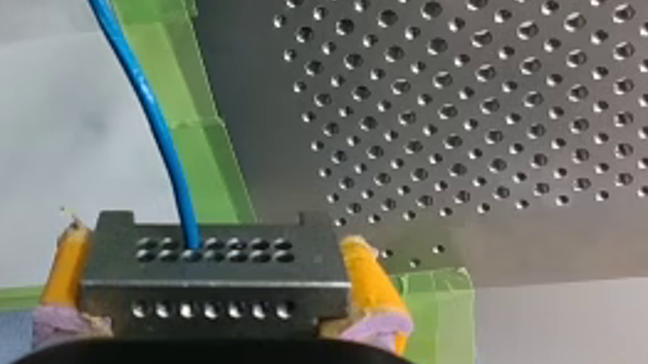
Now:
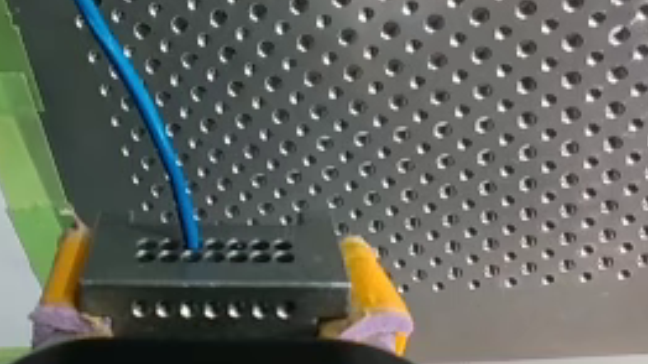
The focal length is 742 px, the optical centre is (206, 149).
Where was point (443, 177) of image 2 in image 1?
out of view
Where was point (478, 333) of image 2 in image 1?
out of view
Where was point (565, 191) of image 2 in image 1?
out of view
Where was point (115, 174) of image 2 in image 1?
[274, 83]
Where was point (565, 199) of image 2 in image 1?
out of view
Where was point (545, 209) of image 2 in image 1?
out of view
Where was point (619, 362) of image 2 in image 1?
out of view
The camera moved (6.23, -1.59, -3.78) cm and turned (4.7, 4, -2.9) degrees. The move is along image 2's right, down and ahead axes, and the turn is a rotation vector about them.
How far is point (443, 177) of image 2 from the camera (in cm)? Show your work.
Match in image 1: out of view, so can't triangulate
Depth ≈ 40.0 cm
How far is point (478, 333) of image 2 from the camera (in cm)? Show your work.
Match in image 1: out of view, so can't triangulate
Depth ≈ 46.1 cm
